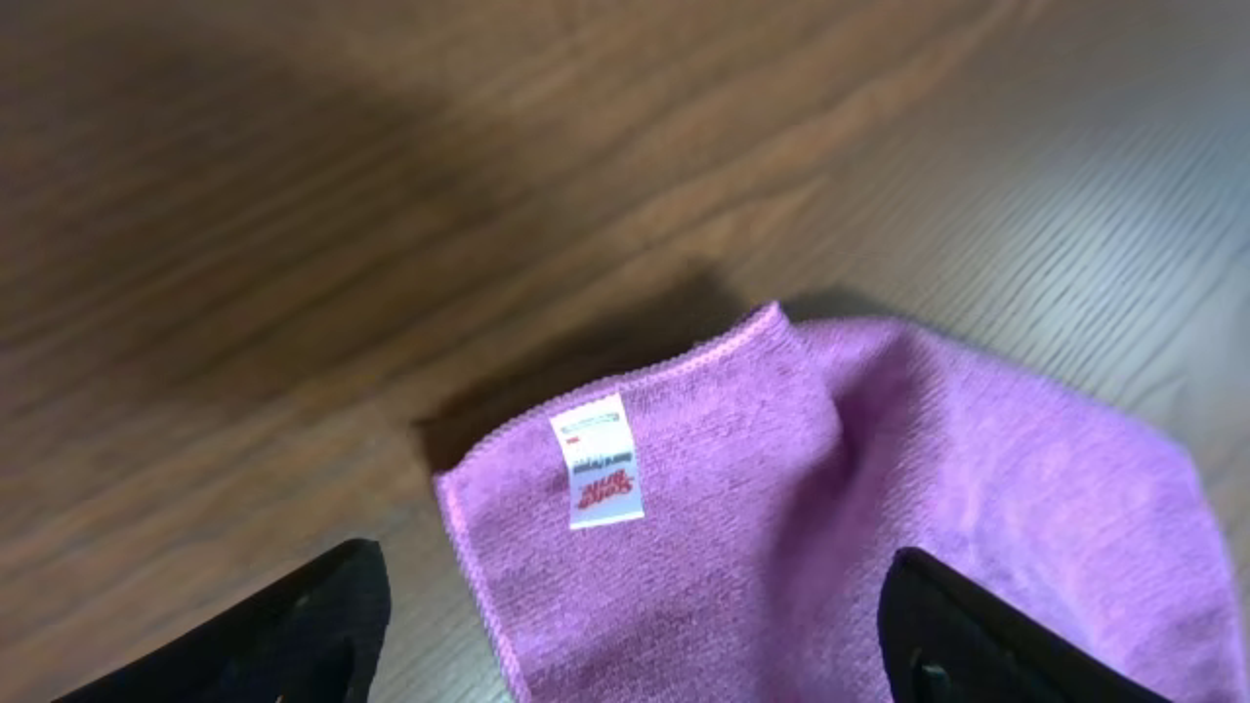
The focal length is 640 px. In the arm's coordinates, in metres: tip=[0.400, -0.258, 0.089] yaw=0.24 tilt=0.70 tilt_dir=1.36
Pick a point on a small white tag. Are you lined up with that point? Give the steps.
Small white tag: at (592, 428)
Where the gripper would land if lowered vertically: (518, 521)
Gap right in the picture ≈ 0.016 m
Gap up in the picture ≈ 0.025 m
Picture right, in the arm's axes = (cos(yaw), sin(yaw)) = (cos(0.24), sin(0.24)) = (0.971, 0.238)
Picture up, in the arm's axes = (-sin(yaw), cos(yaw)) = (-0.238, 0.971)
Move = gap right * picture right + gap up * picture up = 0.016 * (0.971, 0.238) + 0.025 * (-0.238, 0.971) = (0.010, 0.028) m
Goal = tip + move = (0.400, -0.258) + (0.010, 0.028) = (0.410, -0.230) m
Distance to move = sqrt(0.010^2 + 0.028^2) = 0.030 m
Lined up (within 0.02 m)? 0.030 >= 0.02, so no
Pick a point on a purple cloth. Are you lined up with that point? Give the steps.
Purple cloth: at (848, 440)
Where the gripper would land if lowered vertically: (518, 521)
Gap right in the picture ≈ 0.102 m
Gap up in the picture ≈ 0.023 m
Picture right, in the arm's axes = (cos(yaw), sin(yaw)) = (cos(0.24), sin(0.24)) = (0.971, 0.238)
Picture up, in the arm's axes = (-sin(yaw), cos(yaw)) = (-0.238, 0.971)
Move = gap right * picture right + gap up * picture up = 0.102 * (0.971, 0.238) + 0.023 * (-0.238, 0.971) = (0.094, 0.047) m
Goal = tip + move = (0.400, -0.258) + (0.094, 0.047) = (0.494, -0.211) m
Distance to move = sqrt(0.094^2 + 0.047^2) = 0.105 m
Lined up (within 0.02 m)? 0.105 >= 0.02, so no
